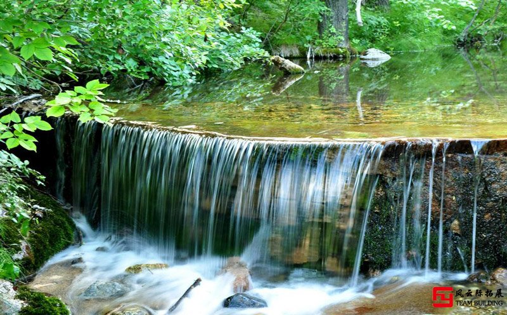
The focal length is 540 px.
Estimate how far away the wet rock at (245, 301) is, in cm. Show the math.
Edges: (223, 302), (266, 302)
Actual size ~ 37.8 cm
Size in the image = 266 - 223 = 43 px
Distance = focal length * actual size / size in the image = 540 * 37.8 / 43 = 474.7 cm
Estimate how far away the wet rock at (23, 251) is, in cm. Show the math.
Edges: (12, 256), (33, 256)
Actual size ~ 21.3 cm
Size in the image = 33 - 12 = 21 px
Distance = focal length * actual size / size in the image = 540 * 21.3 / 21 = 547.7 cm
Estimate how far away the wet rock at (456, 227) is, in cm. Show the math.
Edges: (456, 219), (456, 233)
Actual size ~ 13.5 cm
Size in the image = 233 - 219 = 14 px
Distance = focal length * actual size / size in the image = 540 * 13.5 / 14 = 520.7 cm
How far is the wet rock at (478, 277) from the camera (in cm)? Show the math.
Edges: (467, 277), (488, 277)
Actual size ~ 18.4 cm
Size in the image = 488 - 467 = 21 px
Distance = focal length * actual size / size in the image = 540 * 18.4 / 21 = 473.1 cm
